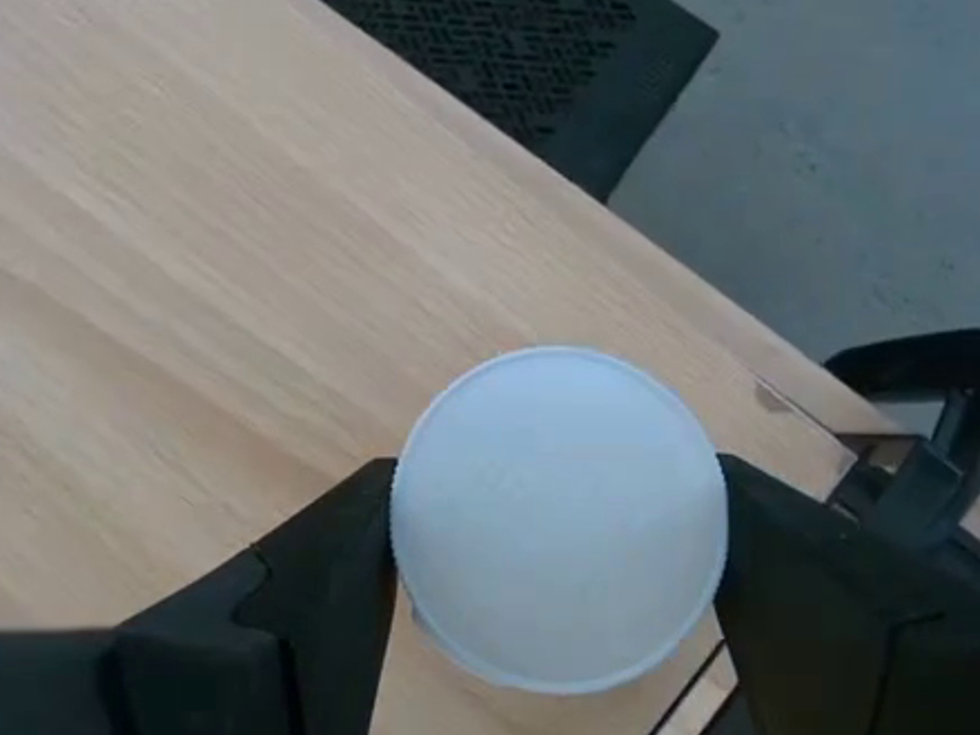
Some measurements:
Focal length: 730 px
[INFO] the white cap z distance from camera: 3.6 inches
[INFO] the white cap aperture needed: 1.7 inches
